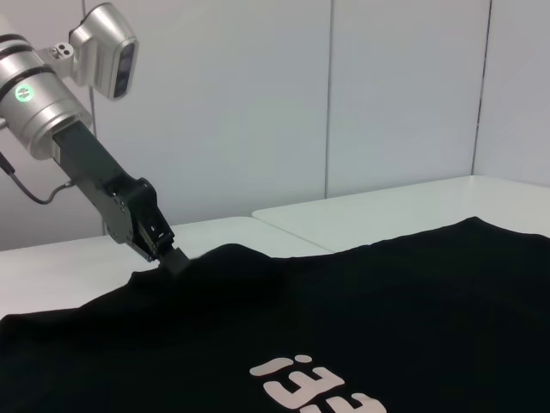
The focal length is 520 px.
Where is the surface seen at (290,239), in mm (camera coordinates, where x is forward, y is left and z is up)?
(720, -15, -44)

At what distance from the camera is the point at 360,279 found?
56.9cm

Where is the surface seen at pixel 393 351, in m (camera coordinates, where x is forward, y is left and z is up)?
(0.422, -0.091, -0.116)

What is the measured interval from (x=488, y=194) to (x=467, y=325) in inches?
23.55

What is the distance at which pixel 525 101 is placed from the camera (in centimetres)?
106.2

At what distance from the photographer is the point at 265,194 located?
3.016 ft

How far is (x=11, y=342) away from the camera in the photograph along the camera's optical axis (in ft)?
1.413

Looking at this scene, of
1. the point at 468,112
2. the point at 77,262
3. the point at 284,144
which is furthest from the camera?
the point at 468,112

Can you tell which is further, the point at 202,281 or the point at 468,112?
the point at 468,112

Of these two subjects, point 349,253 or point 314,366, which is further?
point 349,253

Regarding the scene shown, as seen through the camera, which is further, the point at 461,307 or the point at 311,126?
the point at 311,126

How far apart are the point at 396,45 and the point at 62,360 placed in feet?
2.655

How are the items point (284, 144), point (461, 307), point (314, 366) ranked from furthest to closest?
point (284, 144), point (461, 307), point (314, 366)

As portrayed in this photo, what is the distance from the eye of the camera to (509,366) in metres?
0.403

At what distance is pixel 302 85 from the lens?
35.42 inches

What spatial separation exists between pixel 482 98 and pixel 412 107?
0.200 metres

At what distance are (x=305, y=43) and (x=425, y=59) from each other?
0.281 meters

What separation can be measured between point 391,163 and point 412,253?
0.425 meters

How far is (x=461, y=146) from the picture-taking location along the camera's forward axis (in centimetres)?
114.1

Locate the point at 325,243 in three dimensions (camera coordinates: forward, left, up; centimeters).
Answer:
(70.3, -6.1, -4.9)

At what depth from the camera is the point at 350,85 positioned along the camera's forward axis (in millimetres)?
950

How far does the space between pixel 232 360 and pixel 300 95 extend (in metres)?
0.594

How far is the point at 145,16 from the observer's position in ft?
2.456
